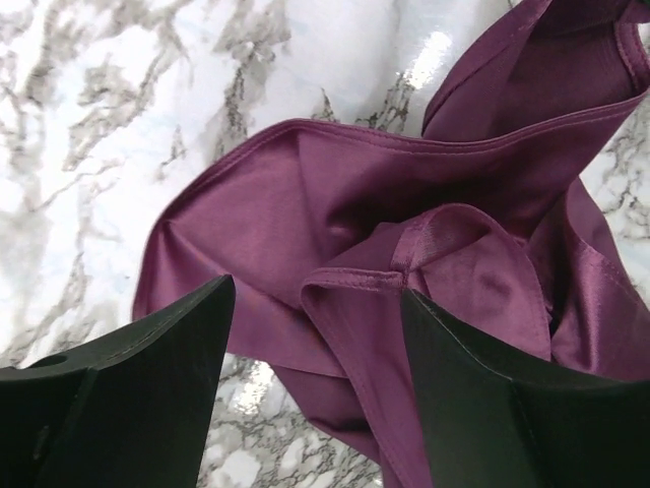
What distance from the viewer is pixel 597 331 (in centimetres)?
17.0

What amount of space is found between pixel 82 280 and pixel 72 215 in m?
0.040

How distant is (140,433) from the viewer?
86 mm

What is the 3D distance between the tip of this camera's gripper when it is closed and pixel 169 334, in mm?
59

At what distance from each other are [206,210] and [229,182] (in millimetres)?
21

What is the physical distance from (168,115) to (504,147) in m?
0.192

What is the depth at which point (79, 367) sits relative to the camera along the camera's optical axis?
0.075 metres

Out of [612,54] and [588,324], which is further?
[588,324]

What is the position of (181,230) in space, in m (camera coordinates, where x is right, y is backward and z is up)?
(-0.086, -0.233, 0.011)

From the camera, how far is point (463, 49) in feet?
0.776

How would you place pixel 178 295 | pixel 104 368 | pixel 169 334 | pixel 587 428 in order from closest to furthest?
pixel 587 428
pixel 104 368
pixel 169 334
pixel 178 295

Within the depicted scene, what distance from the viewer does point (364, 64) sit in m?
0.238

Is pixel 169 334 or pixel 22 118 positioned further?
pixel 22 118

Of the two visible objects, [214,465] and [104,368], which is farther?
[214,465]

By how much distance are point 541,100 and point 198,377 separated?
0.515 feet

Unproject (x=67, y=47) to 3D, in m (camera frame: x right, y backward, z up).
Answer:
(-0.161, -0.243, 0.124)

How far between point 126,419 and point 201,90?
0.209m

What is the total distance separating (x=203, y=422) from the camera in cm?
13.0

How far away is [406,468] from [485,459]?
0.143 metres

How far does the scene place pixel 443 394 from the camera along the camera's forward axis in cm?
9.9

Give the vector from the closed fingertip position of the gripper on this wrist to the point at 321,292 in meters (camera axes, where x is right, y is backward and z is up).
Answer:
(0.003, -0.052, -0.003)

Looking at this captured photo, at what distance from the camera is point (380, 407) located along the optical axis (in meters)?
0.203

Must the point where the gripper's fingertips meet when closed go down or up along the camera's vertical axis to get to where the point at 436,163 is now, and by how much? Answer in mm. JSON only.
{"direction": "up", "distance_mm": 52}

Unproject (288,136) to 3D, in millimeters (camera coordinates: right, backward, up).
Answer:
(-22, -222, 63)

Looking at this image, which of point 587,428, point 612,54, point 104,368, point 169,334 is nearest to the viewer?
point 587,428

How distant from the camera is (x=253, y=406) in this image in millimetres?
233

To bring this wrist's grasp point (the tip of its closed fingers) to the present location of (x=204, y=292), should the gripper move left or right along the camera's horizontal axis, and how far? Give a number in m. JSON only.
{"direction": "left", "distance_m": 0.036}
